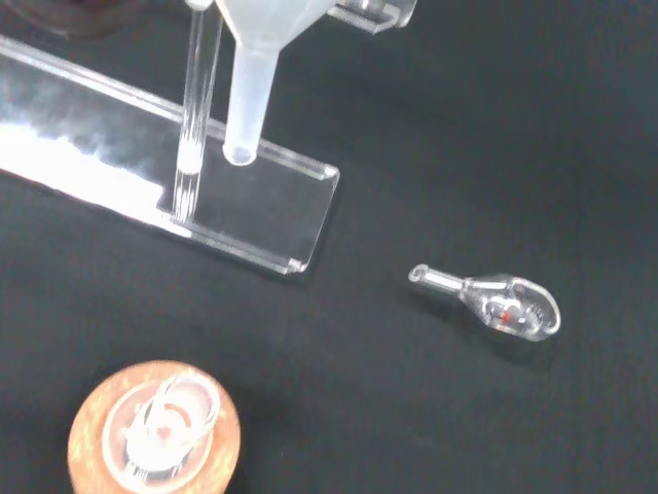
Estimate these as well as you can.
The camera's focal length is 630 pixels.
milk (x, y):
not in view
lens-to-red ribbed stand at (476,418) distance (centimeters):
not in frame
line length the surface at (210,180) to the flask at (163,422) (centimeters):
19.4
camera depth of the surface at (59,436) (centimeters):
31.9
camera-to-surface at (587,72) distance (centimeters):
65.8
